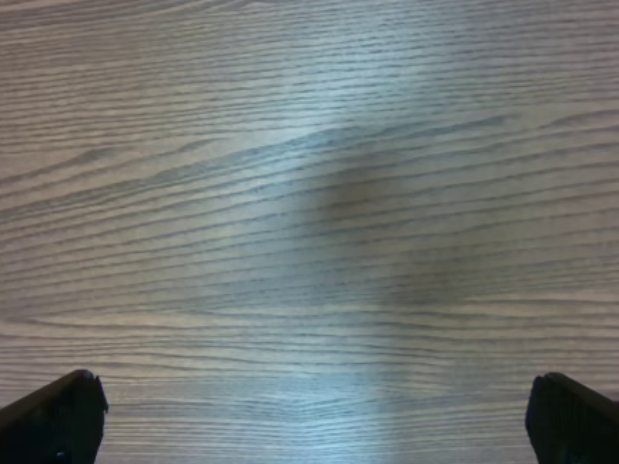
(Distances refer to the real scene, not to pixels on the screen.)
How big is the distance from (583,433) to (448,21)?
0.846 feet

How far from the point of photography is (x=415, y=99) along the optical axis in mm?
285

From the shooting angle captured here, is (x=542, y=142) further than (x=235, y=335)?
No

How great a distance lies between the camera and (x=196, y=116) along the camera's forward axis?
0.300m

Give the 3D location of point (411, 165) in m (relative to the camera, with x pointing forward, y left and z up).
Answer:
(0.293, -0.066, 0.043)

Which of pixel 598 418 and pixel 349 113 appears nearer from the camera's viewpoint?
pixel 598 418

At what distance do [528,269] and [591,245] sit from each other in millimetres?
42

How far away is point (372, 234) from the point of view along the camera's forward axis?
1.000ft

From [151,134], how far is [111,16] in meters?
0.078

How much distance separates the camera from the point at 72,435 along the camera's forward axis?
84 mm

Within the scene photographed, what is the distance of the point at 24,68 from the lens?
30.4cm

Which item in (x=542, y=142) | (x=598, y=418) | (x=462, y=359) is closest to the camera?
(x=598, y=418)

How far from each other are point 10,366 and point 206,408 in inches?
6.14

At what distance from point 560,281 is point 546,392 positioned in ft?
0.796

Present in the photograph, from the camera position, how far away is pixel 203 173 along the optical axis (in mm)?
307

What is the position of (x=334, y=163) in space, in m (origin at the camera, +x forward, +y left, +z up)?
(0.298, -0.016, 0.045)

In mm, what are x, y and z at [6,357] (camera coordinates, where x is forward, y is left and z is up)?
(351, 233, -97)

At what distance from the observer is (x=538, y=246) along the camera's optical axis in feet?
0.971

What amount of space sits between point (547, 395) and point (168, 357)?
0.979ft

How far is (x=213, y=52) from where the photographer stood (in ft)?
0.953

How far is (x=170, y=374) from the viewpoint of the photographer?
13.42 inches

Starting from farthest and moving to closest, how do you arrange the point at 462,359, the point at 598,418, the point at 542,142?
the point at 462,359 → the point at 542,142 → the point at 598,418

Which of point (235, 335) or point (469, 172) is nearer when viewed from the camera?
point (469, 172)
